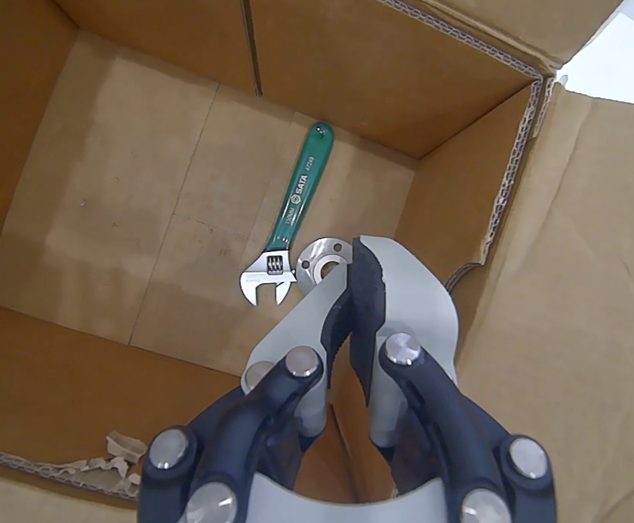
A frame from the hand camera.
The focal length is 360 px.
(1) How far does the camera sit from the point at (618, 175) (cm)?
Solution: 14 cm
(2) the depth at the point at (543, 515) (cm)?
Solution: 6 cm
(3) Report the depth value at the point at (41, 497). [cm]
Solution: 14 cm
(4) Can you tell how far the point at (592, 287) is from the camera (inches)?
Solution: 5 in
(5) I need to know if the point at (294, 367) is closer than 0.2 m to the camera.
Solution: Yes
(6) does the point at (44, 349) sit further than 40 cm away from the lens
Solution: No
